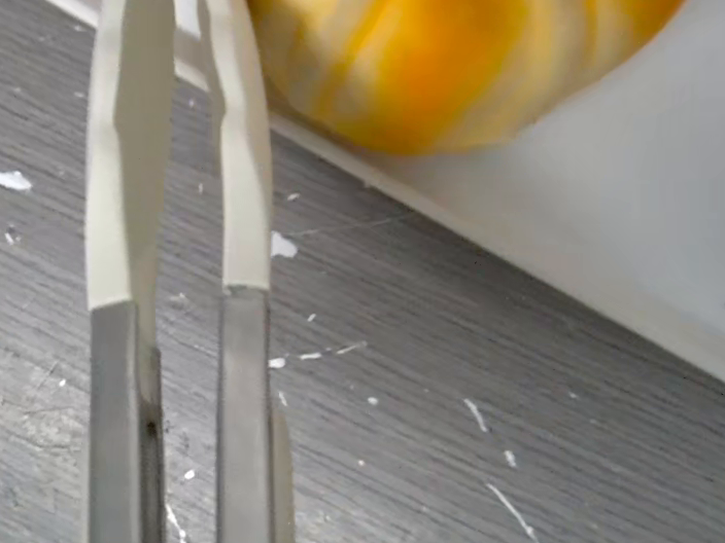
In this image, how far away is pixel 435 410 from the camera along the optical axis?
0.605ft

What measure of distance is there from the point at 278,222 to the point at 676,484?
114mm

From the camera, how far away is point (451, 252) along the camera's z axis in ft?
0.595

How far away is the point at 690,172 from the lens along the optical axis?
0.180 meters

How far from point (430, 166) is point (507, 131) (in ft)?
0.101

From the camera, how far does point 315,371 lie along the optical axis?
0.182m

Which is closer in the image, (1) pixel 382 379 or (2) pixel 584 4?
(2) pixel 584 4

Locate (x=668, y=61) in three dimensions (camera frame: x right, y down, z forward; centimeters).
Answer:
(6.3, -4.2, 17.7)

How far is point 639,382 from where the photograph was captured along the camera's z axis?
18.6cm

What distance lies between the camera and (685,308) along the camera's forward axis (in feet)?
0.594

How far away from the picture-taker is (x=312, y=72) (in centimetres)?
13.6

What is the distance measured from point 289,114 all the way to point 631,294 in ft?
0.291

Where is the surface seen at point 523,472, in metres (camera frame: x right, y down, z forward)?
(0.038, 0.049, 0.187)

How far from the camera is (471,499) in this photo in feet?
0.612

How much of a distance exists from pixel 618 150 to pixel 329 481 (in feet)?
0.331

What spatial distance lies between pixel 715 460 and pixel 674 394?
0.059 feet

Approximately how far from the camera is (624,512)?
189 mm

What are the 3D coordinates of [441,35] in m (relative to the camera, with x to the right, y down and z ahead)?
(0.012, -0.038, 0.131)

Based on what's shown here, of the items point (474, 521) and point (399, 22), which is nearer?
point (399, 22)

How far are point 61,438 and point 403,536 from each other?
0.320ft

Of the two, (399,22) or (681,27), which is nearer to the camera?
(399,22)
